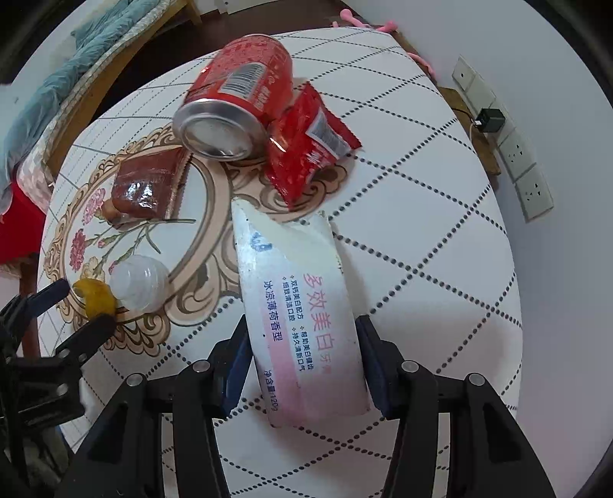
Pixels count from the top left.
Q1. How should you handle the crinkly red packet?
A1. Pinch it gently, without crushing it.

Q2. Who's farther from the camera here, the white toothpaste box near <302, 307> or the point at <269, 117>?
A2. point at <269, 117>

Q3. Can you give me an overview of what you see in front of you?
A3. I see a table with a white cover patterned with dotted lines and a brown scroll-and-flower design, standing beside a wall with power sockets. On it are a red can, a shiny red packet, a brown packet, a small whitish object, a small yellow object and a white and pink carton with Chinese writing. My black gripper fingers are on either side of the carton, and part of a bed is visible at the upper left.

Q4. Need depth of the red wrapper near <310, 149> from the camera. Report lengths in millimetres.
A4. 117

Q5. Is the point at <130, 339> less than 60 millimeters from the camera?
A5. No

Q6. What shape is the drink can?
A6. The can is a cylinder.

